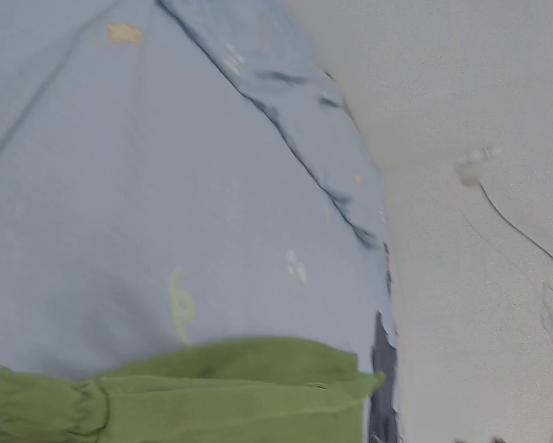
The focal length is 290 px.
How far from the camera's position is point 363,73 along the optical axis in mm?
1443

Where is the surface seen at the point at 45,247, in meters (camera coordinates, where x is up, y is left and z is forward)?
(-0.006, 0.112, 0.116)

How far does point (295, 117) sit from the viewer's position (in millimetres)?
476

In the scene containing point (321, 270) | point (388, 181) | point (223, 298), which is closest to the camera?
point (223, 298)

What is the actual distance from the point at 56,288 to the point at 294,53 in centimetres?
52.8

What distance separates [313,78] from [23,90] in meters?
0.491

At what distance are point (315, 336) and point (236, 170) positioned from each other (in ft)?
0.738

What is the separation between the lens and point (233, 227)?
26.7 centimetres

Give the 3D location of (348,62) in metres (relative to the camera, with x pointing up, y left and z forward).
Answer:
(0.789, -0.356, 1.398)

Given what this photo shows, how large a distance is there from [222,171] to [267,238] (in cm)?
8.7

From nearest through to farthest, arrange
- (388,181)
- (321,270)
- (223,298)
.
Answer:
(223,298), (321,270), (388,181)

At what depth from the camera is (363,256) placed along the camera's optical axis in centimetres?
76.1

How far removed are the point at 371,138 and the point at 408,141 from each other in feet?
0.782

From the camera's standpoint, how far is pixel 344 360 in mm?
388

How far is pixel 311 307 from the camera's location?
367 mm

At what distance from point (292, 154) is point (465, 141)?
115.8 centimetres

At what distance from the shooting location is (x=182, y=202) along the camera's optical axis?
0.715 ft

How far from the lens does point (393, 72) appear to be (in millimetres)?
1426

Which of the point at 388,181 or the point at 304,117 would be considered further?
the point at 388,181

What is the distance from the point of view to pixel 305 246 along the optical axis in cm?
41.1

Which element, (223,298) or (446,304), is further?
(446,304)

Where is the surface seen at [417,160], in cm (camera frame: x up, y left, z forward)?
(30.4, -65.1, 132.8)

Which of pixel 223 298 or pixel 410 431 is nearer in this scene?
pixel 223 298
